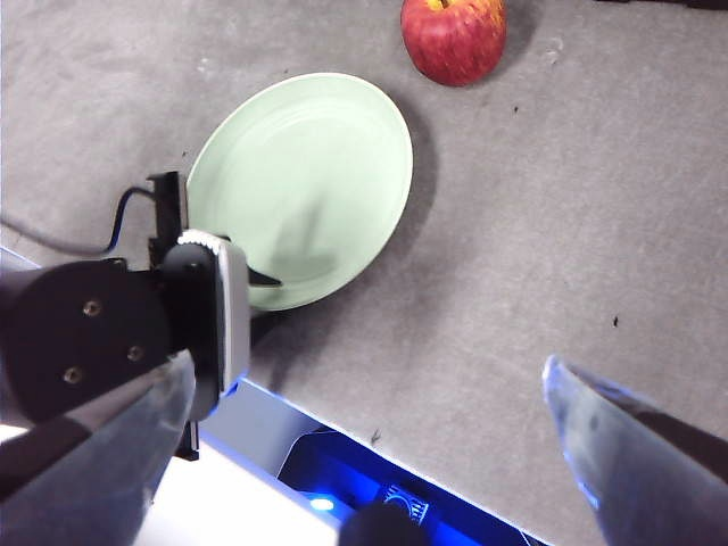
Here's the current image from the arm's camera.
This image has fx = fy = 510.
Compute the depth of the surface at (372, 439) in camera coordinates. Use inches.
13.1 inches

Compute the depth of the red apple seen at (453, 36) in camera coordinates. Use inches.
13.4 inches

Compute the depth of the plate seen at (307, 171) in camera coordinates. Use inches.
16.6 inches

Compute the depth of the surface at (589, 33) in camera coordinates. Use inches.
14.4 inches

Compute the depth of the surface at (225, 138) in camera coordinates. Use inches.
17.4 inches

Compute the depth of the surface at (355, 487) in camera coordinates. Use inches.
39.0 inches

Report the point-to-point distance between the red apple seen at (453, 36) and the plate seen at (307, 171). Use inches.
6.0 inches

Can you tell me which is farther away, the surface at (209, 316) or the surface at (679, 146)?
the surface at (679, 146)

